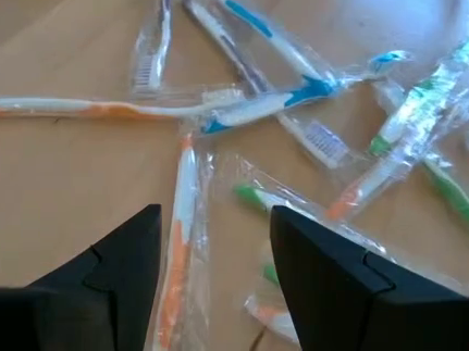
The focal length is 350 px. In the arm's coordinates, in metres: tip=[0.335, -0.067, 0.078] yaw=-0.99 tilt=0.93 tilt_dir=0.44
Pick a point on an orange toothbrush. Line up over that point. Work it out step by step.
Orange toothbrush: pixel (182, 195)
Where the gripper would land: (175, 280)
Error right in the picture: about 0.003 m
Error up in the picture: about 0.046 m
Picture right, in the arm's axes = (cos(yaw), sin(yaw)) = (cos(-0.99), sin(-0.99)) = (0.549, -0.836)
Picture up, in the arm's axes = (-sin(yaw), cos(yaw)) = (0.836, 0.549)
Move = error right * picture right + error up * picture up = 0.003 * (0.549, -0.836) + 0.046 * (0.836, 0.549) = (0.040, 0.023) m
New position = tip + move = (0.335, -0.067) + (0.040, 0.023) = (0.375, -0.044) m
Distance to move = sqrt(0.040^2 + 0.023^2) = 0.046 m
Lined up before moving (within 0.02 m)? 0.046 >= 0.02, so no
